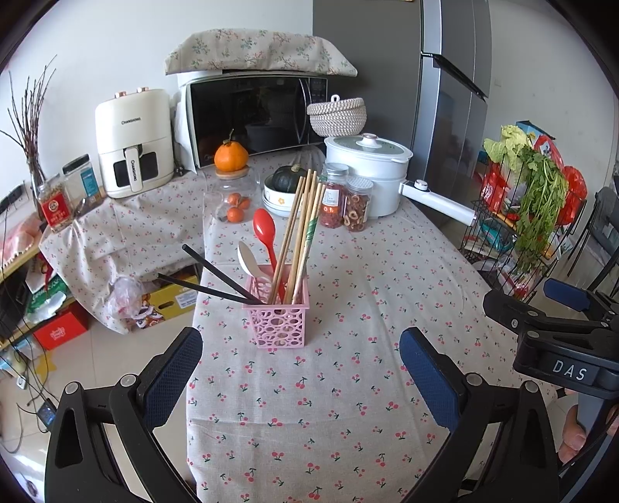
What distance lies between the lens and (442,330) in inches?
13.54

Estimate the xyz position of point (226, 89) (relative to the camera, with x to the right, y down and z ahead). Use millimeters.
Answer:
(-199, -448, 478)

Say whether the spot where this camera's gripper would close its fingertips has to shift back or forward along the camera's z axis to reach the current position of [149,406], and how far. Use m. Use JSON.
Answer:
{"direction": "back", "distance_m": 0.074}

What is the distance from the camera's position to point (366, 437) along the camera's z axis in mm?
225

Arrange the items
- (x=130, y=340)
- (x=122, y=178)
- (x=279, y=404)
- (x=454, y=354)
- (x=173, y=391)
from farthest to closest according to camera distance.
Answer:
(x=130, y=340)
(x=122, y=178)
(x=454, y=354)
(x=279, y=404)
(x=173, y=391)

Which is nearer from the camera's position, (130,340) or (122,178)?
(122,178)

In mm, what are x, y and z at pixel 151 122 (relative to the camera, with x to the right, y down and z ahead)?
(-403, -369, 459)

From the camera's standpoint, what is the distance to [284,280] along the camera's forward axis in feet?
1.064

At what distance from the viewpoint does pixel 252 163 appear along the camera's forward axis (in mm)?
708

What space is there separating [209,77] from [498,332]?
0.856 metres

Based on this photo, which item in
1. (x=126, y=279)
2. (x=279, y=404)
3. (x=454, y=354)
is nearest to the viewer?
(x=279, y=404)

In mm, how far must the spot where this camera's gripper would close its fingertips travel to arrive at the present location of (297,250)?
179

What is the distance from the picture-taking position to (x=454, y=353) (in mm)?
305

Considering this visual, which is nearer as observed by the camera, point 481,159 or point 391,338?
point 391,338

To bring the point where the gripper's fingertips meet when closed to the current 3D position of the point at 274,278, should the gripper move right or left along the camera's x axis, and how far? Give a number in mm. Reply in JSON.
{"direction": "left", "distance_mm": 37}

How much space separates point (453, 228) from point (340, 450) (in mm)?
1324

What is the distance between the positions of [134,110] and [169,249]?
0.430 metres

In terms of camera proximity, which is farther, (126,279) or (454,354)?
(126,279)

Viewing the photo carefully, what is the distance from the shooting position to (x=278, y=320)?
11.51 inches

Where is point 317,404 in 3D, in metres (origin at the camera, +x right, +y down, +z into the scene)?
(0.019, 0.183, 0.265)

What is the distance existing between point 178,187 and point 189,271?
0.277 m

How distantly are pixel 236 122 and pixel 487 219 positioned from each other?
0.758 meters

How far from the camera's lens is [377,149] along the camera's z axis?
0.528 meters

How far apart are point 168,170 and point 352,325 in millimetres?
639

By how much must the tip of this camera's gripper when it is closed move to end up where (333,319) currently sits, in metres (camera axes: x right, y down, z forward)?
(0.051, 0.059, 0.244)

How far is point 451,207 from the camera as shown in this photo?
48.4 centimetres

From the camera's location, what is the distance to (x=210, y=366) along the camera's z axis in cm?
30.0
